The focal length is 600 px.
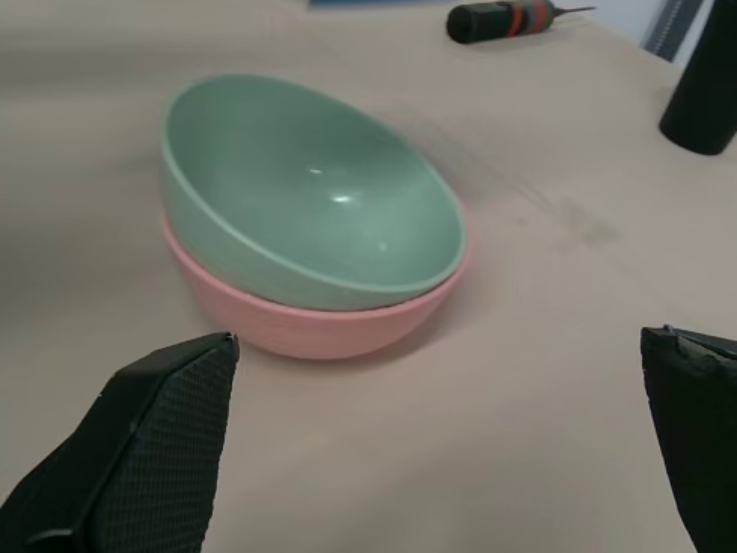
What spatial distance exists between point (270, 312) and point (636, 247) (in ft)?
0.893

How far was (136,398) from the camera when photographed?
0.234ft

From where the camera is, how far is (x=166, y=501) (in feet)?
0.233

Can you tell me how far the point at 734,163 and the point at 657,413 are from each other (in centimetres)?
51.4

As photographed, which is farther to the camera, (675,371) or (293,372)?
(293,372)

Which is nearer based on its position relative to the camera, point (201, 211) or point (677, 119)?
point (201, 211)

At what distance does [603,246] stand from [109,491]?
0.370m

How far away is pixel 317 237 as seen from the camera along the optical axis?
299 mm

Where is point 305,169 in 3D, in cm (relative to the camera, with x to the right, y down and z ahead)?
(-3.3, -5.6, 31.4)

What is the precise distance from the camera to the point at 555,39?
66.4 centimetres

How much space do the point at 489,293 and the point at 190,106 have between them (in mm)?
178

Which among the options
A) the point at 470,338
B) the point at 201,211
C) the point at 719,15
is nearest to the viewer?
the point at 201,211

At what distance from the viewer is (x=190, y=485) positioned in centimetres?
7.9

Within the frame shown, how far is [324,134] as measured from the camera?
0.316 metres

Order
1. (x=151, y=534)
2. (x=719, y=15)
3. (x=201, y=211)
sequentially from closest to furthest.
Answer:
(x=151, y=534)
(x=201, y=211)
(x=719, y=15)

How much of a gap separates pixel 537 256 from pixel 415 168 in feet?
0.333

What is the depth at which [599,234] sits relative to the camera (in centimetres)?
39.0

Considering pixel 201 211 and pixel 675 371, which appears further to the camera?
pixel 201 211

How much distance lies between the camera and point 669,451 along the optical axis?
8.7 centimetres

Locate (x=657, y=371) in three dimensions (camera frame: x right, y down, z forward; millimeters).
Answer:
(46, 15, 92)

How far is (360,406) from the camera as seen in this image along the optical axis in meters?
0.256

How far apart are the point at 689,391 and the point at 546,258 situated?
0.287 metres

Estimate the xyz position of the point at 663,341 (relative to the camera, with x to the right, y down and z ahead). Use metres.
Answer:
(0.047, 0.010, 0.092)
